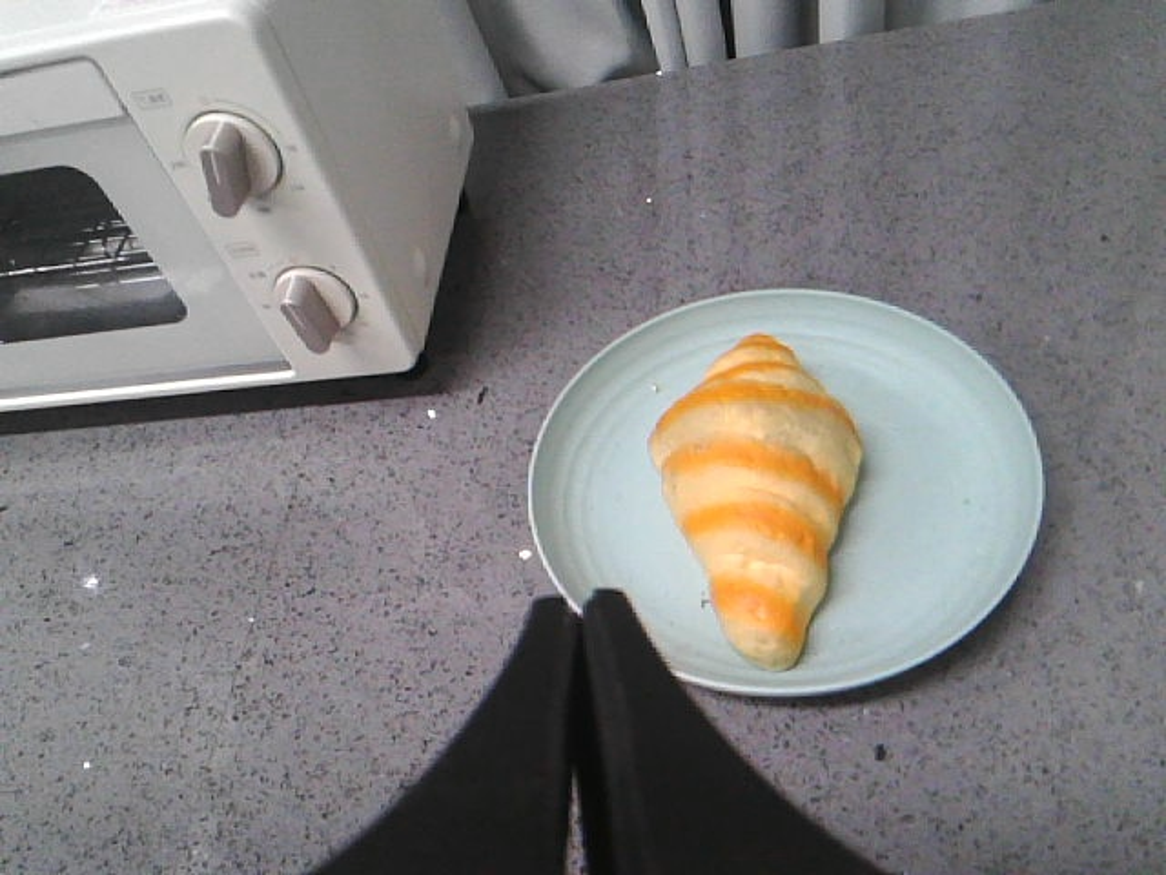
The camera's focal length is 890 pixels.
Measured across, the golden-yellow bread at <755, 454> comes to seven centimetres.
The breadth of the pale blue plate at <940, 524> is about twenty centimetres.
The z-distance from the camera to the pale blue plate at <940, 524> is thirty-five centimetres.
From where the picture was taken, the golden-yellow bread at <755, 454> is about thirty-four centimetres away.
